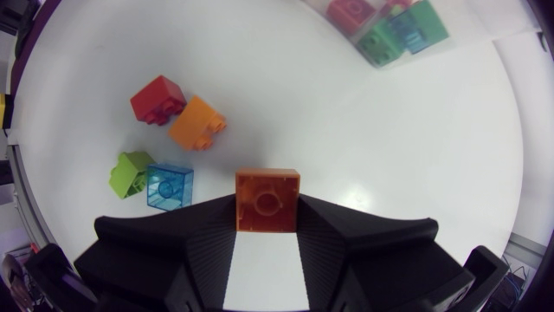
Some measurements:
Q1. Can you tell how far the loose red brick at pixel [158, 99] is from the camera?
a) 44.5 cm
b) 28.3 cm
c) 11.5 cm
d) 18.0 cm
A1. c) 11.5 cm

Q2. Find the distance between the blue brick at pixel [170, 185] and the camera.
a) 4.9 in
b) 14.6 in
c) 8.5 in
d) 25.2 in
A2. a) 4.9 in

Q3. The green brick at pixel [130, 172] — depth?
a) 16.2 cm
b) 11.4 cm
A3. b) 11.4 cm

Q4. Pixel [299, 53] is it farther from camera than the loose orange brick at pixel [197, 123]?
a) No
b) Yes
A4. b) Yes

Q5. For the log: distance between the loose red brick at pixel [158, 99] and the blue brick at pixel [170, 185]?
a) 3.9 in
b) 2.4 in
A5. b) 2.4 in

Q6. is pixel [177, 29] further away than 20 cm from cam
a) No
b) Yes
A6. a) No

